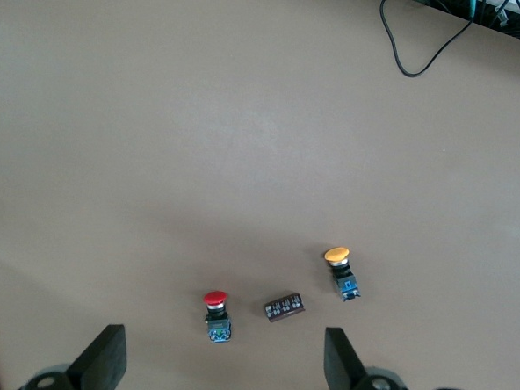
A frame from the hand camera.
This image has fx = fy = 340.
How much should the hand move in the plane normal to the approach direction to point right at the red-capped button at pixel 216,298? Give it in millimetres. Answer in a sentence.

Move the gripper 41 mm to the left and 122 mm down.

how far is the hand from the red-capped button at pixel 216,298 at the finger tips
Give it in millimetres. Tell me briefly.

Looks like 392 mm.

